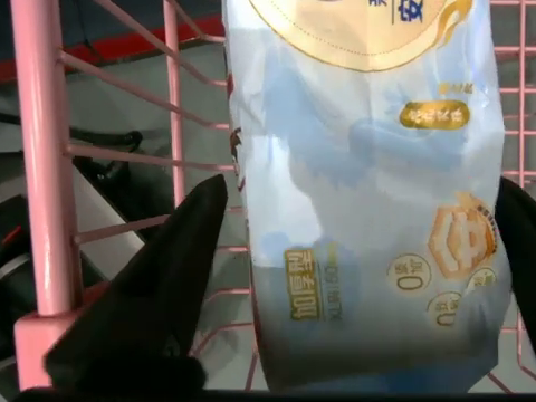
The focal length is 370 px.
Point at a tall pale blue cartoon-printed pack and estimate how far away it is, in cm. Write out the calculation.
Location: (367, 118)
Opposite edges: (244, 200), (497, 190)
Size in the image = sqrt((497 - 244)^2 + (200 - 190)^2) = 253 px
True size ≈ 6.9 cm
Depth = focal length * true size / size in the image = 370 * 6.9 / 253 = 10.1 cm
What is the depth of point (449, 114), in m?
0.10
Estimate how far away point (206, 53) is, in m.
0.80
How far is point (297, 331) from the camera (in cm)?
10.4
